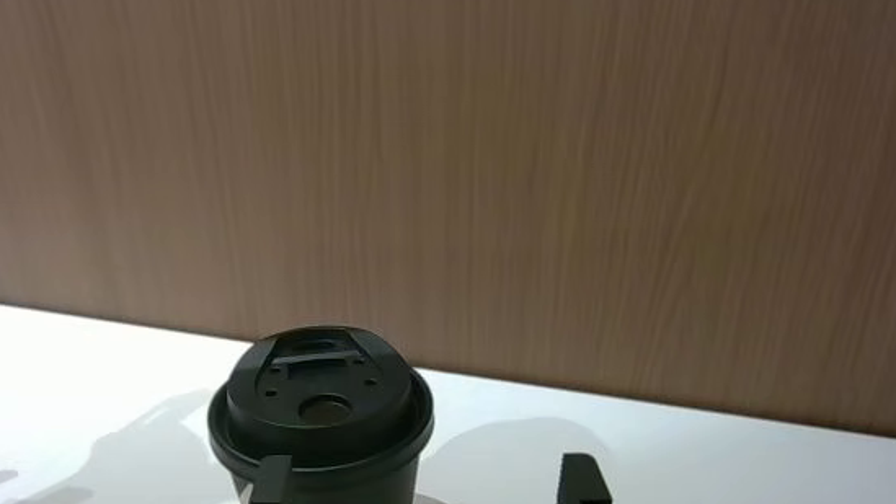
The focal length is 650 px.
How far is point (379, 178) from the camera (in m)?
0.42
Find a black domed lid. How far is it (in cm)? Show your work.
Pixel: (327, 397)
Edge pixels: (216, 397), (428, 397)
Span in the image = 428 − 216 = 212 px
True span ≈ 8.5 cm
Depth = focal length × true span / span in the image = 650 × 8.5 / 212 = 26.1 cm
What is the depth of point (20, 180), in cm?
51.9
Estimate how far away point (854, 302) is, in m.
0.36
